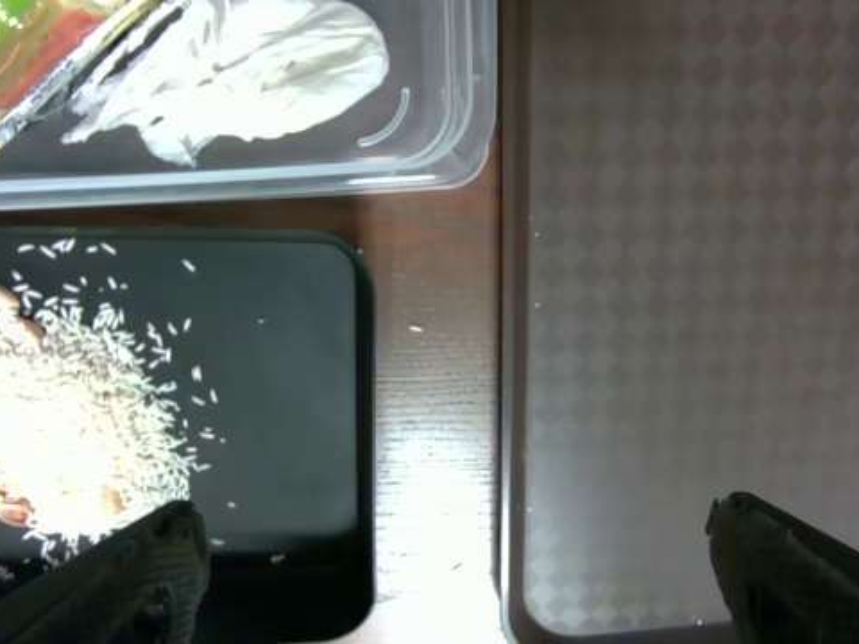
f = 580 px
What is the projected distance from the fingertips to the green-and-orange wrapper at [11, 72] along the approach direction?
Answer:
Roughly 15.1 centimeters.
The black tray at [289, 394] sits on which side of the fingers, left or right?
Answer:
That's left.
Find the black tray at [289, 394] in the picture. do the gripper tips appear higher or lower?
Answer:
In the picture, the gripper tips appear lower than the black tray at [289, 394].
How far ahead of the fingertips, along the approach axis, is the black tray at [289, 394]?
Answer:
I'd say 15.9 centimeters.
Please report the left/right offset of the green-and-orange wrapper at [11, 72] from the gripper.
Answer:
15.6 centimeters to the left to line up with the green-and-orange wrapper at [11, 72].
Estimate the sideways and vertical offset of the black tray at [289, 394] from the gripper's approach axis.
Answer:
The in-plane displacement from the gripper axis to the black tray at [289, 394] amounts to 7.6 centimeters to the left and 7.7 centimeters down.
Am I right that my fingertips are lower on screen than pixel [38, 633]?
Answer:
No.
